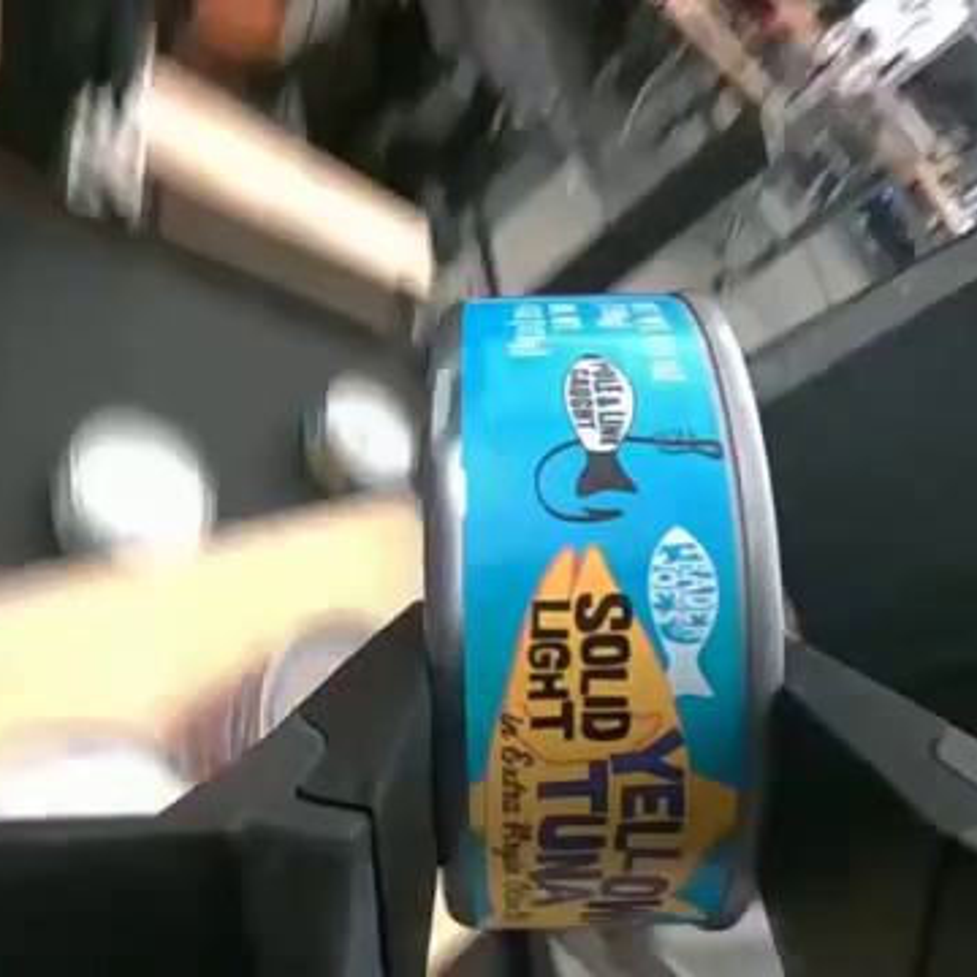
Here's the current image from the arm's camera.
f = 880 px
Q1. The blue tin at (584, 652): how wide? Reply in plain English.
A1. Roughly 3.4 cm.

